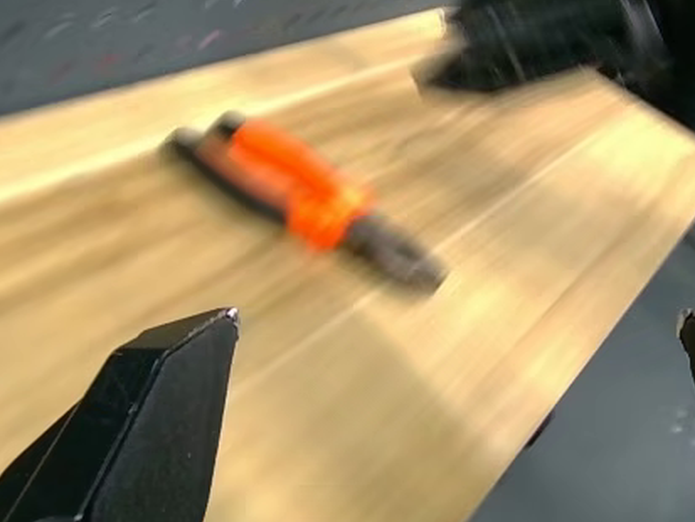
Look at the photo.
> depth of the spot at (162, 430)
The spot at (162, 430) sits about 3.1 in away.
> What's the distance between the spot at (130, 26) and the spot at (162, 430)?
Just about 13.1 in.
> Roughly how far is the spot at (118, 457) from the spot at (256, 42) in the actual scene?
roughly 16.0 in
> In the actual world, the spot at (143, 371) is how far from the spot at (552, 213)?
Estimated: 14.2 in.
> What's the distance to the spot at (256, 42) from the camera position?
Maybe 17.4 in.
> Where along the depth axis is the spot at (130, 26), counting from the camera?
About 14.3 in.
> The spot at (552, 213) vs the spot at (81, 504): is the first one farther from the camera? (Y/N)
Y
